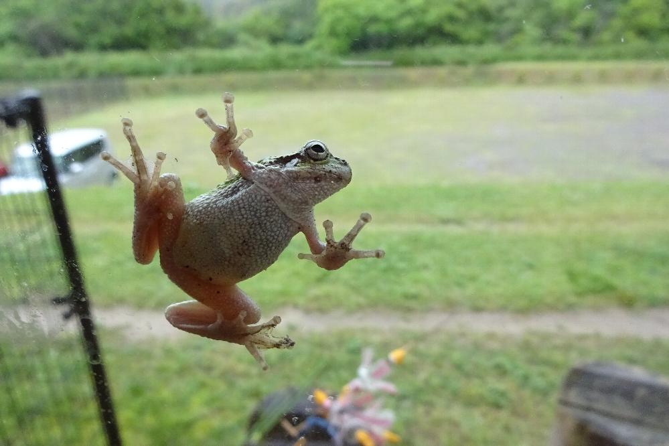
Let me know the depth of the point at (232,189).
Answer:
0.121 m
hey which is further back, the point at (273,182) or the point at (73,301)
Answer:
the point at (73,301)
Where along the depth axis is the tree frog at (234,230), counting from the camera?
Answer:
0.118 m
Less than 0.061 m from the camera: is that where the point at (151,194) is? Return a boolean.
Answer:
false
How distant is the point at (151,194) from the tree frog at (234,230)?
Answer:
0.015 m
